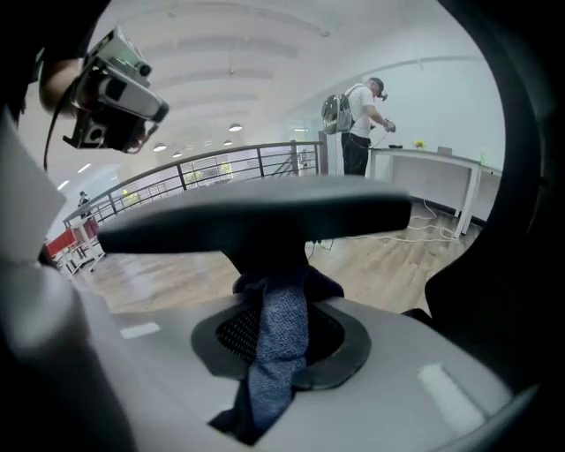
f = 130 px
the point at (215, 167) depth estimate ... 2.13 metres
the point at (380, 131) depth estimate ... 1.59 metres
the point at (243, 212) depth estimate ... 0.06 metres
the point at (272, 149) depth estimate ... 2.50 metres
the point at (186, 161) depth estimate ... 1.79 metres
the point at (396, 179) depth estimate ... 1.68 metres
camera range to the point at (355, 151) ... 1.22 metres
